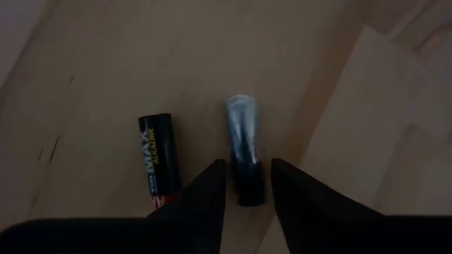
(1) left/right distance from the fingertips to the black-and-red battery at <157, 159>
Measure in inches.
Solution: For the black-and-red battery at <157, 159>: 1.6 inches left.
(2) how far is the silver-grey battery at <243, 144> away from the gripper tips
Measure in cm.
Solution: 1.4 centimeters in a straight line.
